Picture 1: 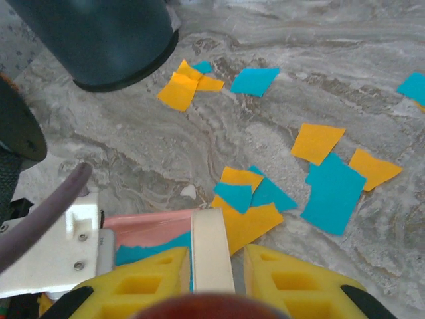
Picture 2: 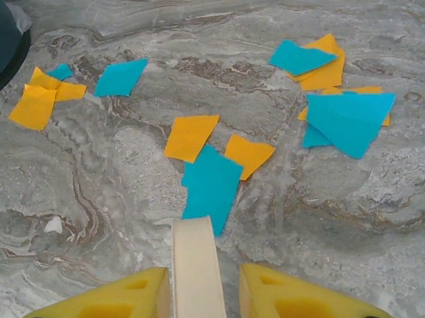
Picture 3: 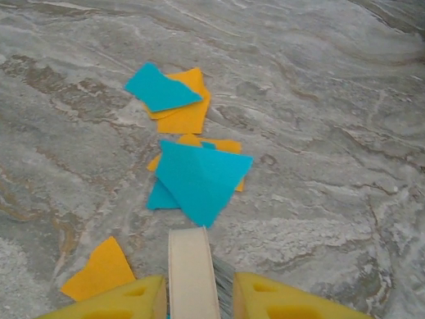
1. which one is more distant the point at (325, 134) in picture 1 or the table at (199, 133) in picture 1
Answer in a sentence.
The table at (199, 133) in picture 1 is the more distant one.
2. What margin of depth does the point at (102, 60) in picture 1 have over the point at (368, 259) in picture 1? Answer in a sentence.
That's about 0.182 meters.
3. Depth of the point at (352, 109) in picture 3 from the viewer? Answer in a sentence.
I'd estimate 0.341 meters.
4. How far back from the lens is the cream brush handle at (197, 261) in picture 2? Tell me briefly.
Roughly 0.156 meters.
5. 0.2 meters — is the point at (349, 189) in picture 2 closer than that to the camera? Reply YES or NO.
NO
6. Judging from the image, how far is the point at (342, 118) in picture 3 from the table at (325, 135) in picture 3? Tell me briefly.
Roughly 0.031 meters.
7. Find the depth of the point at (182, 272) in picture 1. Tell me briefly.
Maybe 0.080 meters.
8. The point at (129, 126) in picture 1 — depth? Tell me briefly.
Estimated at 0.411 meters.
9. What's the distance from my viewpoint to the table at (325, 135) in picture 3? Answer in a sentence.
I'd say 0.318 meters.
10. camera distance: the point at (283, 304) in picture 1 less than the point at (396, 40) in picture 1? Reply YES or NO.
YES
